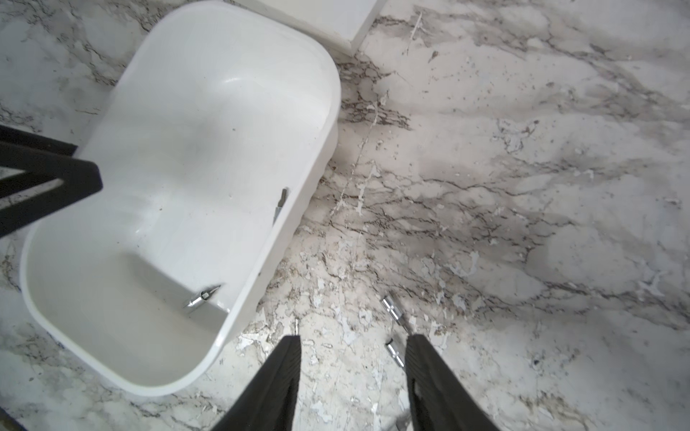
How much distance separates the camera from the point at (143, 296)? Measure in inches.
=> It's roughly 8.6in from the lens.
How much distance separates the camera from the point at (282, 347)? Measure in inches.
=> It's roughly 3.4in from the lens.
How much distance separates the camera from the point at (238, 146)? Measure in inches.
=> It's roughly 9.1in from the lens.
How much distance separates the camera from the point at (200, 388)? Measure in inches.
=> It's roughly 8.1in from the lens.
How much distance separates the camera from the point at (624, 272)? Measure in inches.
=> It's roughly 7.3in from the lens.
How much distance separates the camera from the point at (130, 288)? Measure in inches.
=> It's roughly 8.6in from the lens.
For this image, determine the depth of the point at (630, 170). Measure in inches.
=> 7.7in.
I need the actual distance from the point at (143, 296) to the point at (624, 272), not the on-screen one. Measure in inches.
=> Roughly 15.8in.
